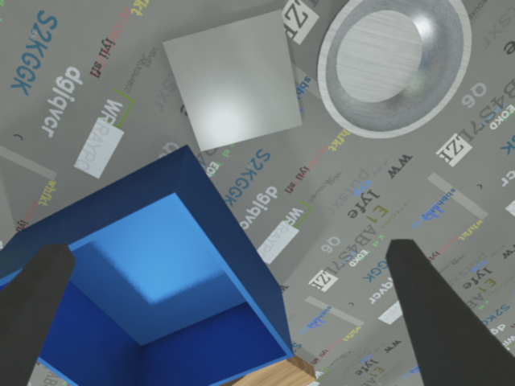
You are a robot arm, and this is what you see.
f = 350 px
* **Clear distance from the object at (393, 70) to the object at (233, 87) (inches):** 0.7 in
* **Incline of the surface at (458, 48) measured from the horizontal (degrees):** 84 degrees
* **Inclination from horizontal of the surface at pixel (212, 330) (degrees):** 90 degrees
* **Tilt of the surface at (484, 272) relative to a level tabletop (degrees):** 0 degrees
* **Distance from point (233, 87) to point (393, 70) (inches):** 4.3 in
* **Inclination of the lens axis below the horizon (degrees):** 60 degrees
